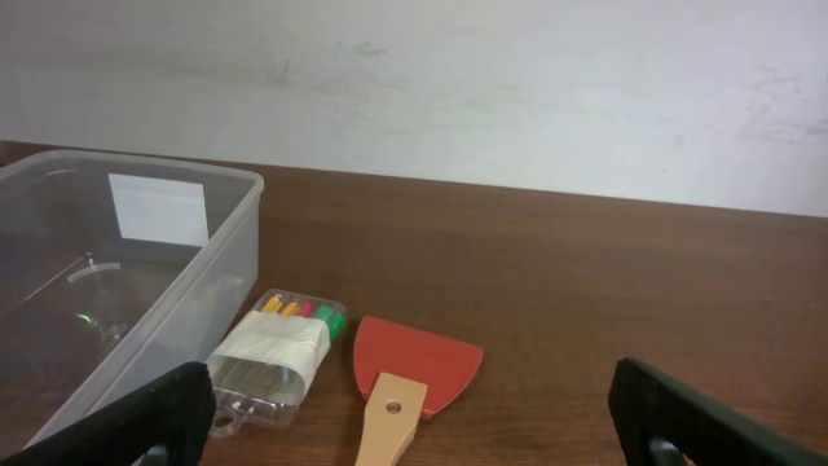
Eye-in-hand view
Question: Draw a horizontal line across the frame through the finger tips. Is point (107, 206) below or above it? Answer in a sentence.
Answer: In the frame, point (107, 206) is above the finger tips.

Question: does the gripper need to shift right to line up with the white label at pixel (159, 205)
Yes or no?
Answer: no

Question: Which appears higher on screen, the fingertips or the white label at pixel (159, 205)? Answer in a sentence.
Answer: In the image, the white label at pixel (159, 205) appears higher than the fingertips.

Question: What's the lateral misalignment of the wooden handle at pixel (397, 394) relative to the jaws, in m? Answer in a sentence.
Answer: Seen from the wrist camera, the wooden handle at pixel (397, 394) is offset from the fingertips by 0.011 m to the left.

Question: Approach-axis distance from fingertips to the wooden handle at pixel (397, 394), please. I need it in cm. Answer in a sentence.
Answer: The fingertips would draw level with the wooden handle at pixel (397, 394) after a forward move of 13.3 cm.

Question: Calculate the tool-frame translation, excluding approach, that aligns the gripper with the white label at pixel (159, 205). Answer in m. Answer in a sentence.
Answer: The sideways and vertical offset from the gripper's axis to the white label at pixel (159, 205) is 0.223 m to the left and 0.066 m down.

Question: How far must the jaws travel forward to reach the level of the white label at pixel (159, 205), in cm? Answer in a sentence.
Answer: The axial distance from the jaws to the white label at pixel (159, 205) is 26.7 cm.

